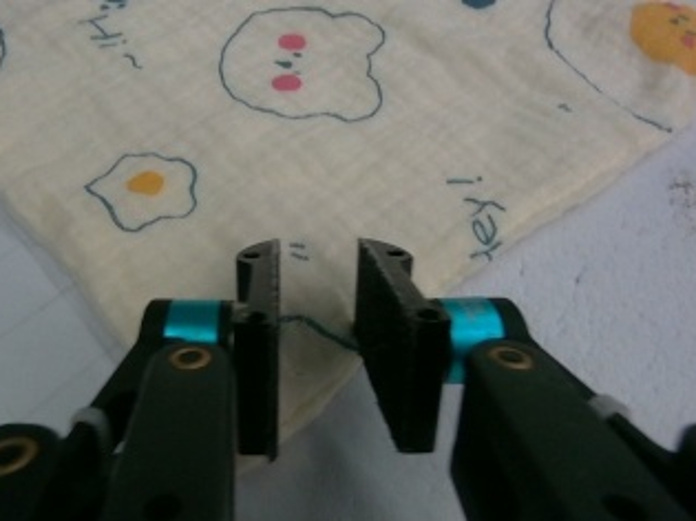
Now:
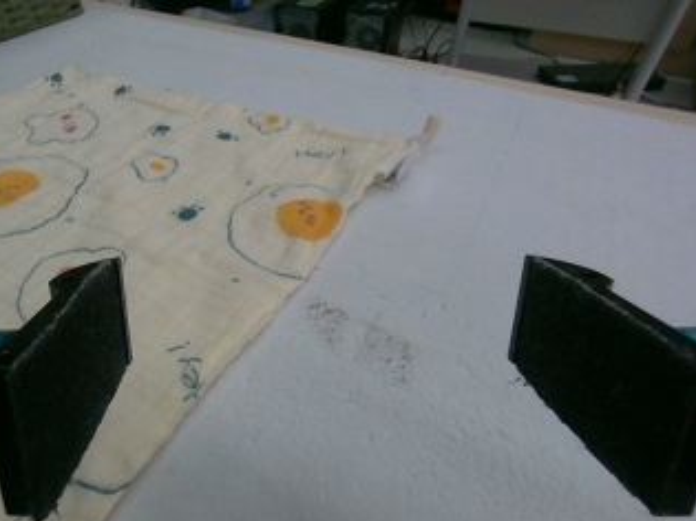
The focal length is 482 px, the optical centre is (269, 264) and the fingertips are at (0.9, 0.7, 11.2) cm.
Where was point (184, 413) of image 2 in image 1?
[466, 275]
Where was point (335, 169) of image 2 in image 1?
out of view
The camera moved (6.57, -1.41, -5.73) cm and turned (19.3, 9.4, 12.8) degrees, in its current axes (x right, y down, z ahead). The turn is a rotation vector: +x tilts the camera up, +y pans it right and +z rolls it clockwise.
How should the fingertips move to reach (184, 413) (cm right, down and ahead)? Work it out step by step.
Same point in image 1: (466, 275)
Lens distortion: small
Corrected for the turn = (466, 275) rotated by (-19.3, -9.4, -12.8) degrees = (402, 402)
Disparity in x = 402 − 184 = 218 px
Pixels from centre = 402 − 269 = 133 px
Depth = (focal length × move right − pixels from centre × move ahead) ÷ disparity = (482 × 6.57 − 133 × (-5.73)) ÷ 218 = (3166.74 − (-762.09)) ÷ 218 = 3928.83 ÷ 218 = 18.0 cm
Right of the camera = (x − centre x) × depth ÷ focal length = (184 − 269) × 18.0 ÷ 482 = -3.2 cm
Down from the camera = (y − centre y) × depth ÷ focal length = (413 − 264) × 18.0 ÷ 482 = 5.6 cm
Offset = (right, down, depth) − fingertips = (-3.2, 5.6, 18.0) − (0.9, 0.7, 11.2) = (-4.1, 4.9, 6.8) cm
Would closing now pinch that exact spot? no
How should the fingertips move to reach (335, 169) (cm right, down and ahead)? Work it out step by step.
Same point in image 1: out of view, so can't triangulate
Estimated depth ≈ 29.1 cm
Right of the camera = (x − centre x) × depth ÷ focal length = (335 − 269) × 29.1 ÷ 482 = 4.0 cm
Down from the camera = (y − centre y) × depth ÷ focal length = (169 − 264) × 29.1 ÷ 482 = -5.7 cm
Offset = (right, down, depth) − fingertips = (4.0, -5.7, 29.1) − (0.9, 0.7, 11.2) = (3.1, -6.4, 17.9) cm
Would closing now pinch that exact spot? no
